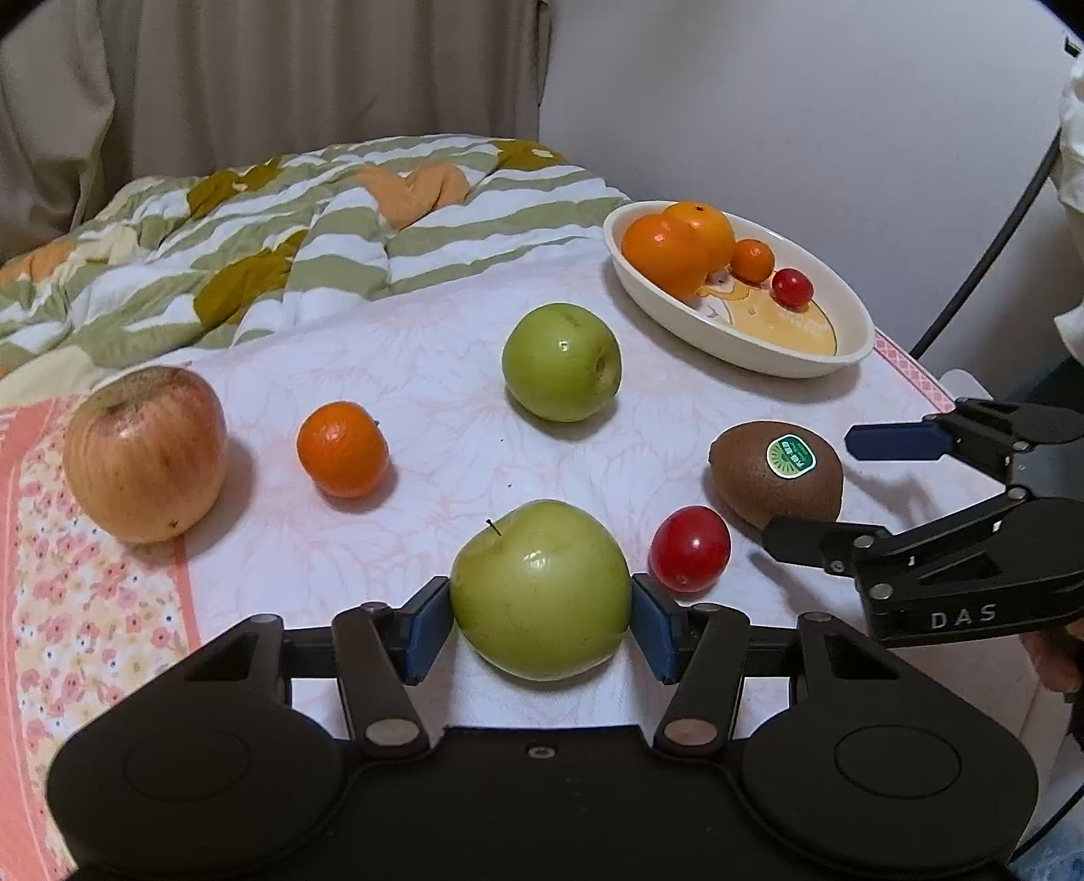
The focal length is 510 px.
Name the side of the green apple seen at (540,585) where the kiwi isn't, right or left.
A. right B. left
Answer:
B
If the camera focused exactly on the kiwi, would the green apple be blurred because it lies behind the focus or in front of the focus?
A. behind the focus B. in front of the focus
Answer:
B
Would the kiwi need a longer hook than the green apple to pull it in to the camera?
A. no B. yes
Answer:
B
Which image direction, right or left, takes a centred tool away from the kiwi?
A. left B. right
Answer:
A
